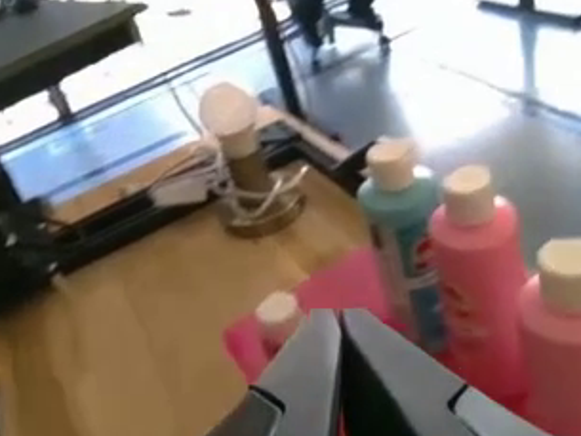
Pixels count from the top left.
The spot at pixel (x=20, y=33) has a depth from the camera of 43.8 inches.
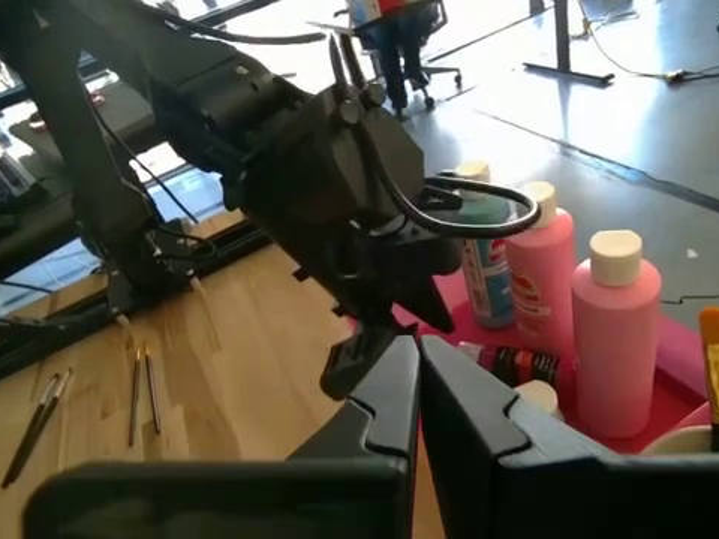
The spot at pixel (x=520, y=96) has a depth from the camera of 116.2 inches.
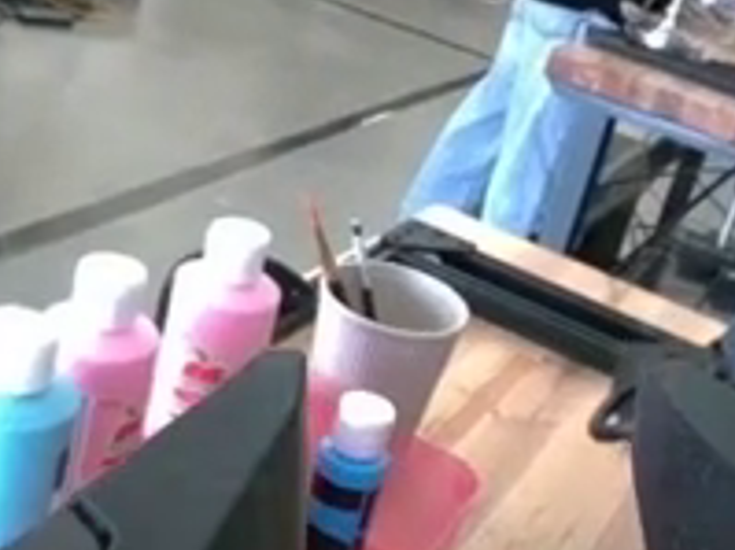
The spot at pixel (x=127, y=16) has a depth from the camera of 180.3 inches.
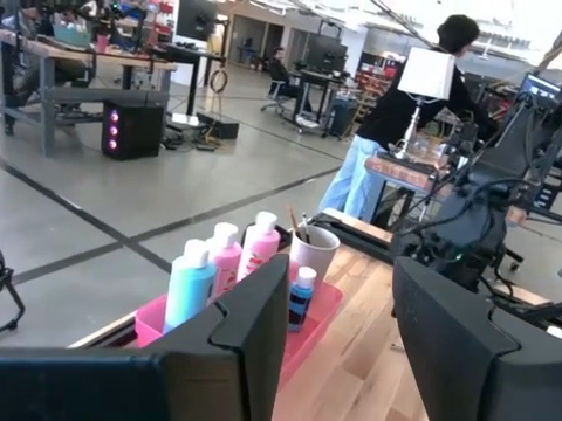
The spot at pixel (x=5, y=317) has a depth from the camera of 62.4 inches.
